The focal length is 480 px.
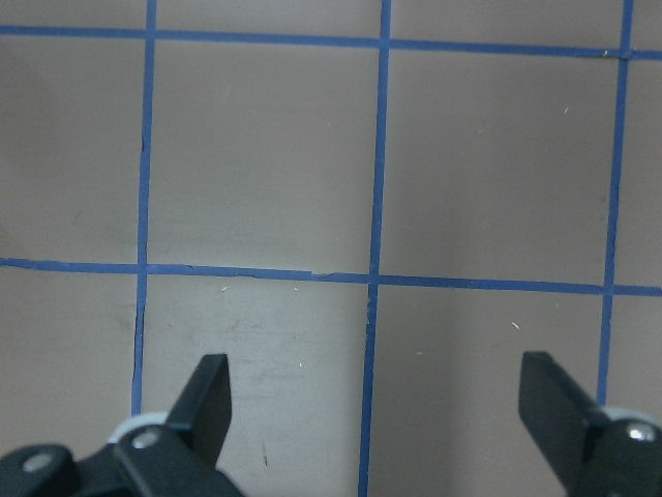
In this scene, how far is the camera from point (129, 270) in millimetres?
501

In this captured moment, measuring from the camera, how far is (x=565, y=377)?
0.126m

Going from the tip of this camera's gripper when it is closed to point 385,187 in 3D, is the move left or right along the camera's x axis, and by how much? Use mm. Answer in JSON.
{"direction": "right", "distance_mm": 35}

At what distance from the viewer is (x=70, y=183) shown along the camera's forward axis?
50.0cm

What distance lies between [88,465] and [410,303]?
41.5cm

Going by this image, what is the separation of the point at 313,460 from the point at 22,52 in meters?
0.520

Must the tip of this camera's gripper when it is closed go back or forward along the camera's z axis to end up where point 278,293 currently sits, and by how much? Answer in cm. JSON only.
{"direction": "forward", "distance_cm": 33.9}

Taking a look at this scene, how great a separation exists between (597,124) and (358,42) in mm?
256

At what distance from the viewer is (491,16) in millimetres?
489

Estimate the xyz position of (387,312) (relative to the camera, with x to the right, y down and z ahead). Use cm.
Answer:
(4.9, 6.7, 49.6)

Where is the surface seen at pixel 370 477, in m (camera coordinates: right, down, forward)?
(0.033, 0.239, 0.501)

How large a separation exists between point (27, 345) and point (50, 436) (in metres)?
0.099

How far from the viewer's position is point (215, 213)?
0.498 m

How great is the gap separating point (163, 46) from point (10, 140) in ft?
0.615

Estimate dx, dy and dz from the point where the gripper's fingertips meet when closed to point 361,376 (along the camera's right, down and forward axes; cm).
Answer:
(1.1, 9.5, 33.9)

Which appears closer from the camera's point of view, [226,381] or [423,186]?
[226,381]

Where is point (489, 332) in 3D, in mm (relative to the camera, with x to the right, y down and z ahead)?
(154, 88, 495)

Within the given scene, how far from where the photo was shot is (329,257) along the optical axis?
49.7 centimetres

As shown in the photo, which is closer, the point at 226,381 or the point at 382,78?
the point at 226,381

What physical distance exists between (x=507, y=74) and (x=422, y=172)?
131 millimetres

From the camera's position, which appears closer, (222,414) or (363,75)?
(222,414)

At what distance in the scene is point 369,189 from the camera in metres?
0.494

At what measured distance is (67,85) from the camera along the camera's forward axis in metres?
0.498

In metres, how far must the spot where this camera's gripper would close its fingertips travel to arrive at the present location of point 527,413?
0.048

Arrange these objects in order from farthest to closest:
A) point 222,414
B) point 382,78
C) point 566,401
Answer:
point 382,78, point 222,414, point 566,401

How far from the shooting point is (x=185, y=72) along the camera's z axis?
496 mm

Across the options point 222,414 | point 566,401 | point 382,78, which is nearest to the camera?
point 566,401
